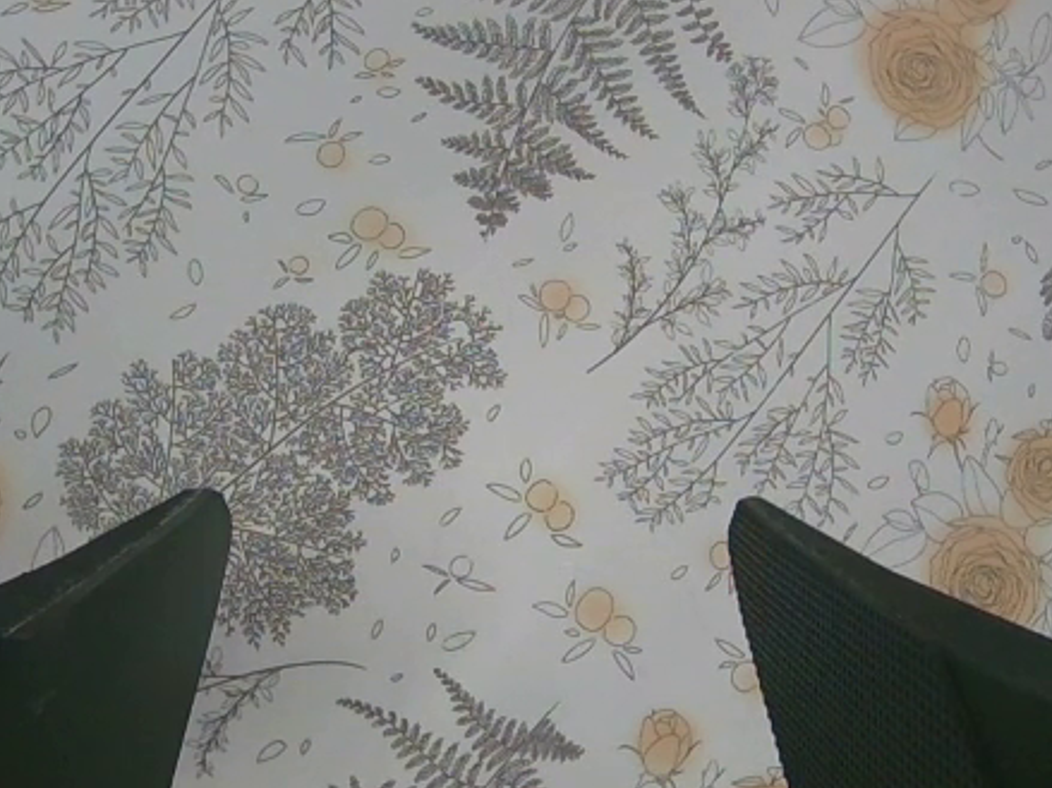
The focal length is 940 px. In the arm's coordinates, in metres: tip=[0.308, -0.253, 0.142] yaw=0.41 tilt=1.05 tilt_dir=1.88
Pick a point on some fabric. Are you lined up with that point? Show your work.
Fabric: pixel (480, 195)
Spot straight below the gripper: (402, 531)
Offset right in the image ≈ 0.020 m
Offset up in the image ≈ 0.102 m
Image right, in the arm's axes = (cos(yaw), sin(yaw)) = (cos(0.41), sin(0.41)) = (0.917, 0.399)
Image up, in the arm's axes = (-sin(yaw), cos(yaw)) = (-0.399, 0.917)
Move = offset right * image right + offset up * image up = 0.020 * (0.917, 0.399) + 0.102 * (-0.399, 0.917) = (-0.022, 0.102) m
Goal = tip + move = (0.308, -0.253) + (-0.022, 0.102) = (0.286, -0.151) m
Distance to move = sqrt((-0.022)^2 + 0.102^2) = 0.104 m
Lined up (within 0.02 m)? 0.104 >= 0.02, so no
